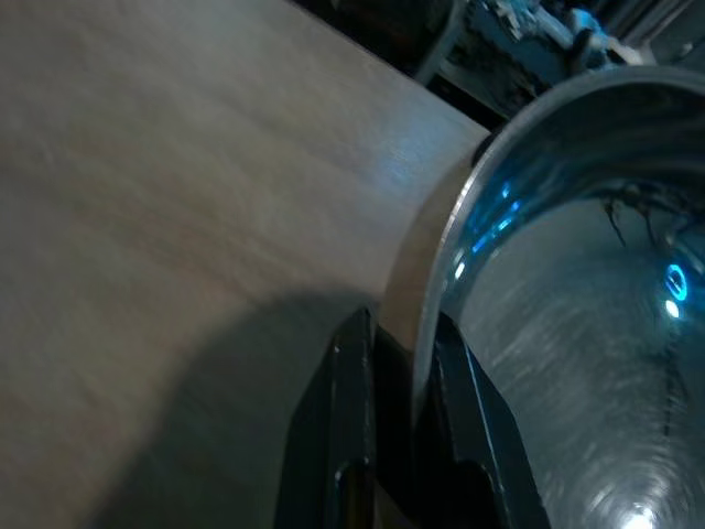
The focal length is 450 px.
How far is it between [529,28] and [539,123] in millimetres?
1195

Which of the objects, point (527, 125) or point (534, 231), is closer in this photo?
point (527, 125)

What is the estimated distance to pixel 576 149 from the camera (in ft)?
0.377

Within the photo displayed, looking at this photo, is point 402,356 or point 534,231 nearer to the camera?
point 402,356

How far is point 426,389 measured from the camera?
7.3 cm

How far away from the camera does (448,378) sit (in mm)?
74

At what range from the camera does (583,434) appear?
0.135 m

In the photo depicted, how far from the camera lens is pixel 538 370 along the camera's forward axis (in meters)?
0.132

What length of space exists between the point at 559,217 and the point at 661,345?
2.23 inches

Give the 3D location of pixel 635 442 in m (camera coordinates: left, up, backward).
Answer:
(-0.087, -0.055, -0.140)

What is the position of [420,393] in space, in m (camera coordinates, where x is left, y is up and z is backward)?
(-0.010, -0.021, -0.073)

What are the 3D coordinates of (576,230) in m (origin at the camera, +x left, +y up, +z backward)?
(-0.068, 0.011, -0.139)

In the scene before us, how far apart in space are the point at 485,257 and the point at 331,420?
0.075 metres

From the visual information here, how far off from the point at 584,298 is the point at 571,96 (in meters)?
0.072

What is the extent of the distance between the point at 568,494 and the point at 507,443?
3.05 inches

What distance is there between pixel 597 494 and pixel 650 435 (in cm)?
2.9

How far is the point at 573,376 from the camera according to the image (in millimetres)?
138

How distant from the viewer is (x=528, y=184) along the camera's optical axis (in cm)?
11.8

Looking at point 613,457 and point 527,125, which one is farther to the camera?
point 613,457

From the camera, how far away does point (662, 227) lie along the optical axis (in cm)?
14.6

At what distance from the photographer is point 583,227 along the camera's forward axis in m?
0.140
